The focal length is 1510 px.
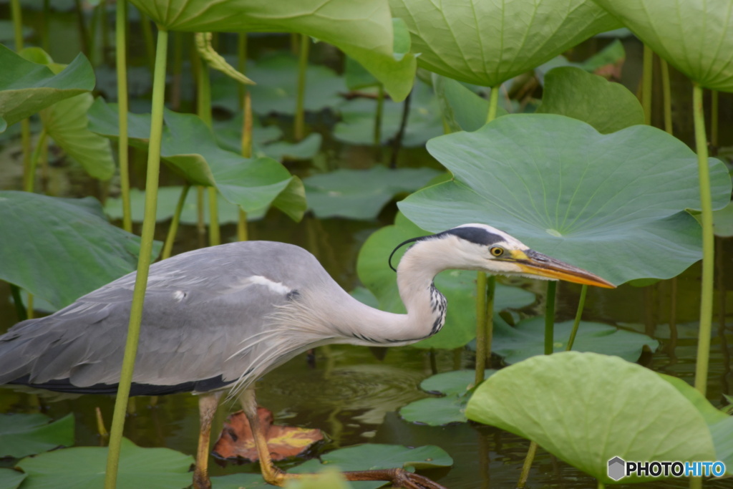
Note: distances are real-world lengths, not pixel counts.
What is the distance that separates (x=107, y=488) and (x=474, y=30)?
6.98ft

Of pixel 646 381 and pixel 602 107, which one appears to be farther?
pixel 602 107

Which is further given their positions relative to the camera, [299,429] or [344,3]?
[299,429]

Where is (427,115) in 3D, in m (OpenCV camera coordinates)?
(0.52, -1.09, 12.86)

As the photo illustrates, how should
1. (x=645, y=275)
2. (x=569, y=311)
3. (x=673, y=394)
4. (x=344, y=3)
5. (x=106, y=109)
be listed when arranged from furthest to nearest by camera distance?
(x=569, y=311) > (x=106, y=109) > (x=645, y=275) > (x=344, y=3) > (x=673, y=394)

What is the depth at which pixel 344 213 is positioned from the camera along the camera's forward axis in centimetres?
962

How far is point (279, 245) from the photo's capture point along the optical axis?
19.1 feet

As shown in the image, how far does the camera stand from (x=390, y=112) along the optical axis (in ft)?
44.4

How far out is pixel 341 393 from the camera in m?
6.80

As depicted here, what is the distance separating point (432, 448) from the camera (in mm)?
5547

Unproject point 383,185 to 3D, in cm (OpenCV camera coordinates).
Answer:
(11, -41, 1034)

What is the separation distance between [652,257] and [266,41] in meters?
13.7

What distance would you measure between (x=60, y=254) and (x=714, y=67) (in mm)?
2581

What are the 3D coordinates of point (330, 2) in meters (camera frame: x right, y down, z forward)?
(-0.09, -0.58, 3.61)

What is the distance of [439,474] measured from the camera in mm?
5691

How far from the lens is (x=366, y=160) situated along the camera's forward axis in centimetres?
1214

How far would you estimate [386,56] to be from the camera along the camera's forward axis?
3.66 meters

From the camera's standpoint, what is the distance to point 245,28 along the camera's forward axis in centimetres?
394

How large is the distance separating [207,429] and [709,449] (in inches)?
106

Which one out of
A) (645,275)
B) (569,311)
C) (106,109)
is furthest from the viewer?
(569,311)

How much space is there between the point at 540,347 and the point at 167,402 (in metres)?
1.71

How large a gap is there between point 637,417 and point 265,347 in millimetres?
2612

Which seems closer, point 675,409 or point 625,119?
point 675,409
